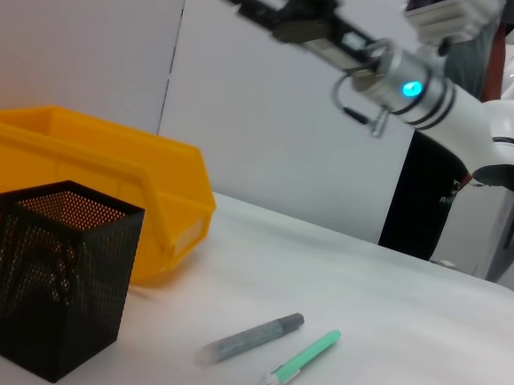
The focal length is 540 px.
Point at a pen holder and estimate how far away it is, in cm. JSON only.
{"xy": [63, 238], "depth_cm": 33.6}
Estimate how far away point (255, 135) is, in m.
0.88
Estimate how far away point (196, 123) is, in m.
0.89
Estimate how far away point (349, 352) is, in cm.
49.2
